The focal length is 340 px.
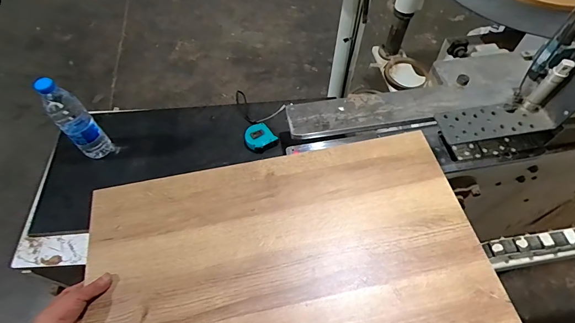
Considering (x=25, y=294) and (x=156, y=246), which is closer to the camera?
(x=156, y=246)

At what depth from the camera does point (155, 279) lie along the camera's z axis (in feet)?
1.919

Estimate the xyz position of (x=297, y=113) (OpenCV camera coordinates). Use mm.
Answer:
(23, -110, 770)

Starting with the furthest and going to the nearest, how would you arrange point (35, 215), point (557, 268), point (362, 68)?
point (362, 68), point (557, 268), point (35, 215)

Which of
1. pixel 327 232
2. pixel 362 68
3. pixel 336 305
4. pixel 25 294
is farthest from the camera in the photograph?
pixel 362 68

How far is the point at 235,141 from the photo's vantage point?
0.825 metres

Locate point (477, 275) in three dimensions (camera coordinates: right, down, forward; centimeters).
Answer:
(33.1, 20.0, 58.6)

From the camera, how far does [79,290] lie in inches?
21.99

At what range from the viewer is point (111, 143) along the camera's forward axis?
819 mm

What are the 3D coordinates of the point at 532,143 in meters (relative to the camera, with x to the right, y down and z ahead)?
(0.550, -0.041, 0.751)

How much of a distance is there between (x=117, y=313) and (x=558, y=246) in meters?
0.813

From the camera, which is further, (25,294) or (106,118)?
(25,294)

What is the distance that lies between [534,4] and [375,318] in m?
1.154

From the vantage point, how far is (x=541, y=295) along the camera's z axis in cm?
150.6

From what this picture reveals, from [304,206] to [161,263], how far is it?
28.2 cm

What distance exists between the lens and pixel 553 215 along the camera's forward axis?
1.230m

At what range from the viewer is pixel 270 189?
26.84 inches

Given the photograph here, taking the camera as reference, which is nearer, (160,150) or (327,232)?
(327,232)

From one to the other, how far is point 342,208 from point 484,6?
0.837 meters

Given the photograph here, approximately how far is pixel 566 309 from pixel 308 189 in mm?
1597

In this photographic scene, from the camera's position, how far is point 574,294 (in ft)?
5.066

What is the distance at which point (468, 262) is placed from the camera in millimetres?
597

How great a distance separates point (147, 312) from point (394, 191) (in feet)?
1.645
